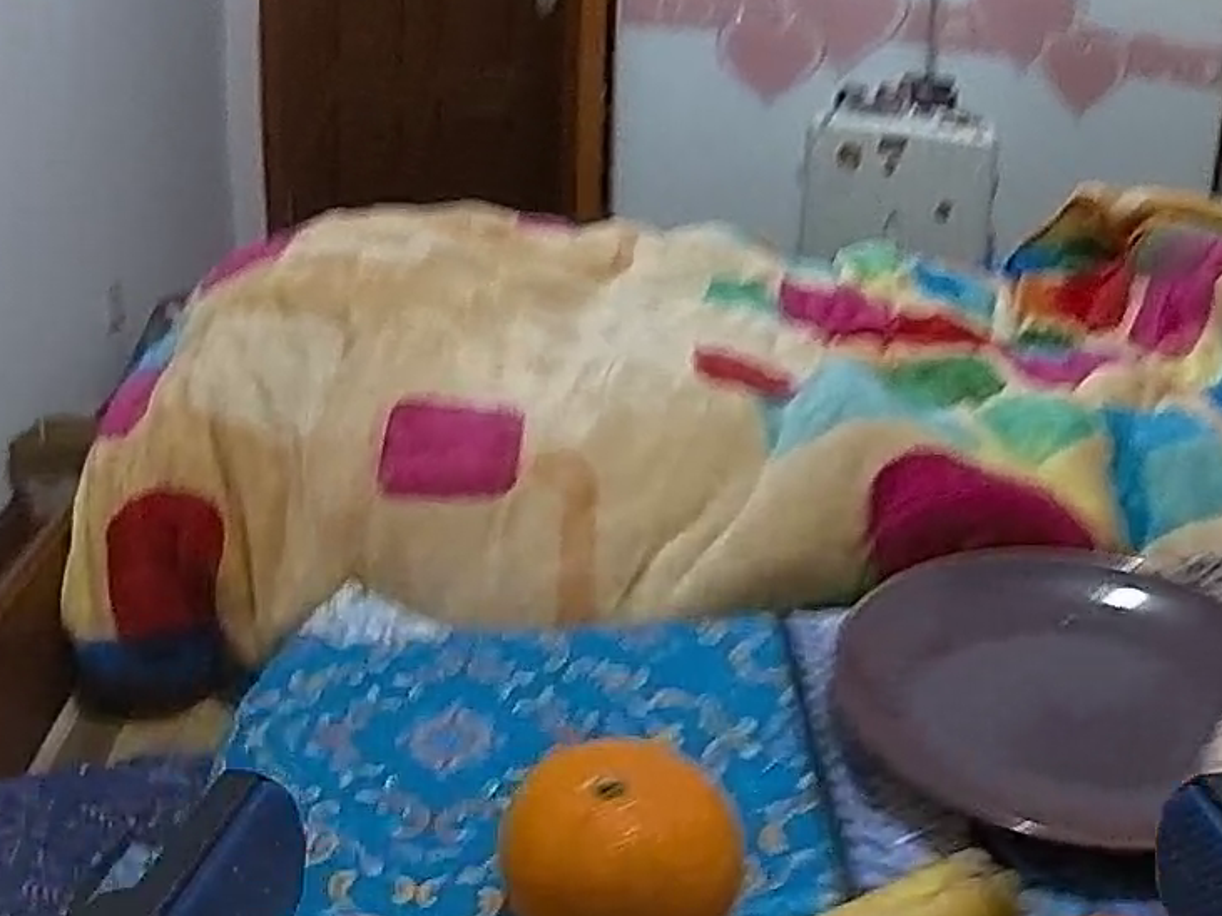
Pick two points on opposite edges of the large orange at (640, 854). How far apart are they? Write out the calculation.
Actual size ≈ 6.5 cm
Endpoints: (500, 867), (744, 846)
Apparent size = sqrt((744 - 500)^2 + (867 - 846)^2) = 245 px
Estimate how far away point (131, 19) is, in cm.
178.0
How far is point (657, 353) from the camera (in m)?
0.764
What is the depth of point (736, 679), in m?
0.394
